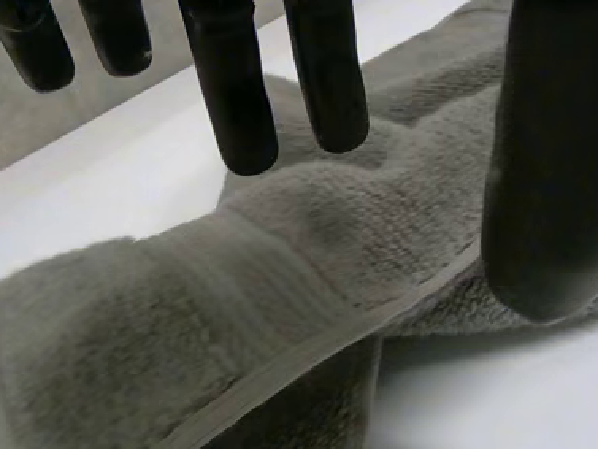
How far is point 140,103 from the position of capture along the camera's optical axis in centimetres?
69.6

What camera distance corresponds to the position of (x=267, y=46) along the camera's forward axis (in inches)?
28.78

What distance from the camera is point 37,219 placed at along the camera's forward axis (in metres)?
0.519

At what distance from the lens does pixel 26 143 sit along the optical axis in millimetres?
667

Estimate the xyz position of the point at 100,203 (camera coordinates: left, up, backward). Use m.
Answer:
(0.157, 0.016, -0.499)

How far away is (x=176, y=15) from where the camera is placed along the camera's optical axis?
744mm

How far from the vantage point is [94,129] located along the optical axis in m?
0.670

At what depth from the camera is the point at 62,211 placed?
51.3 centimetres

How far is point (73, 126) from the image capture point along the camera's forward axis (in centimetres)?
69.3

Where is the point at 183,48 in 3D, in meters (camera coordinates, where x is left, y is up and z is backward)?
(0.138, 0.210, -0.757)

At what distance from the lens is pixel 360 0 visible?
77.5 cm

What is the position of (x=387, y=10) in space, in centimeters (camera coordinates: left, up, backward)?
(-9.9, 23.7, -69.8)
